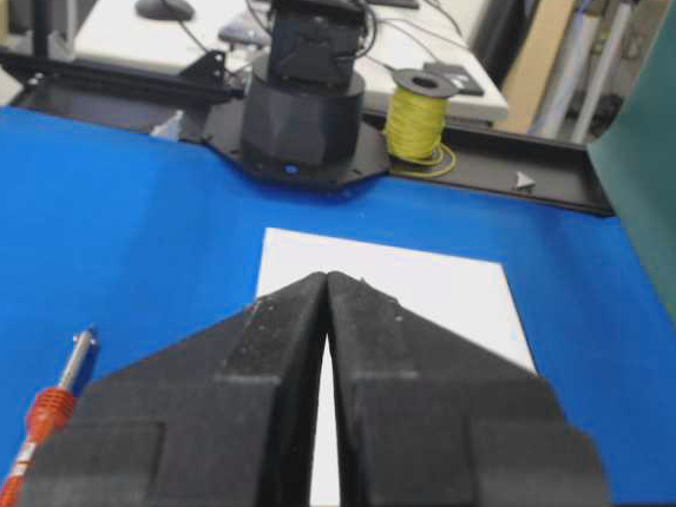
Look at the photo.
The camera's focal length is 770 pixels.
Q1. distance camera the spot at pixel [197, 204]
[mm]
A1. roughly 711 mm

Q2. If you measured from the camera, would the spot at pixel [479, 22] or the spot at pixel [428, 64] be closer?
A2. the spot at pixel [428, 64]

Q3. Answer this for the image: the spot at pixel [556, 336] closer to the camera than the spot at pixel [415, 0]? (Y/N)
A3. Y

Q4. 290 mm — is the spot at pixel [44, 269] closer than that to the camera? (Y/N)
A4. N

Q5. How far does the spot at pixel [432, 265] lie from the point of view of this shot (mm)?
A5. roughly 695 mm

